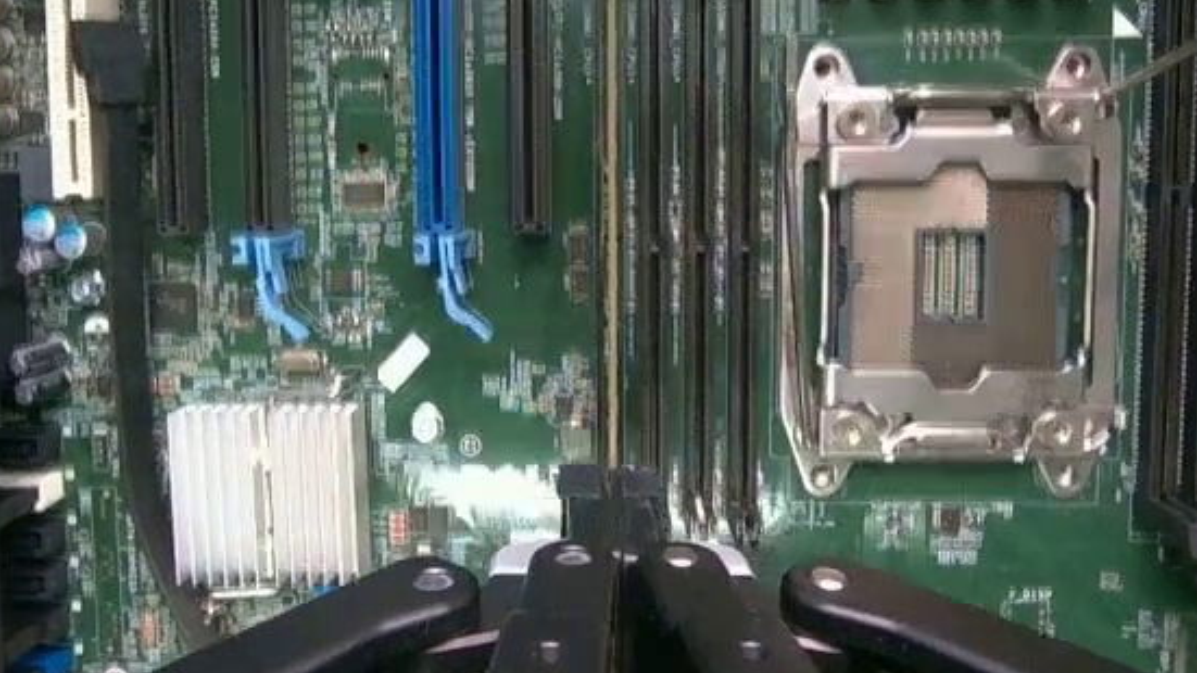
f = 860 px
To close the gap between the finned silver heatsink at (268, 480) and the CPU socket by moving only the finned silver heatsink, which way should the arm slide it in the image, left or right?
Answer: Right
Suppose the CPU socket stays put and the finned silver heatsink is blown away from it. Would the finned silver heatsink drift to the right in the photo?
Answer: No
